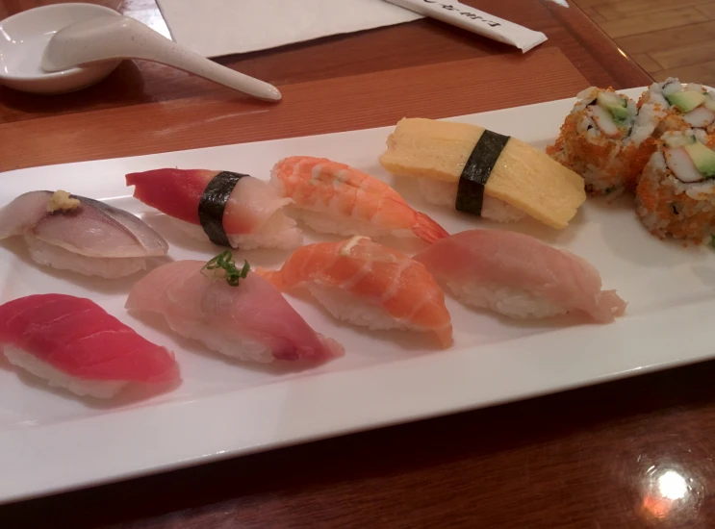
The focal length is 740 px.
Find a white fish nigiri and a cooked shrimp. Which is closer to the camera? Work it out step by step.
White fish nigiri: pixel (230, 311), depth ≈ 27.0 cm
Cooked shrimp: pixel (348, 200), depth ≈ 31.0 cm
Compare the depths: 27.0 < 31.0
Closer: white fish nigiri
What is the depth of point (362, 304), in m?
0.282
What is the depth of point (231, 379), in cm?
26.8
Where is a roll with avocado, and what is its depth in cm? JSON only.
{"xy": [606, 140], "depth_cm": 31.7}
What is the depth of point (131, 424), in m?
0.245
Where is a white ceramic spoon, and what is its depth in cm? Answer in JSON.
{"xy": [140, 46], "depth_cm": 38.3}
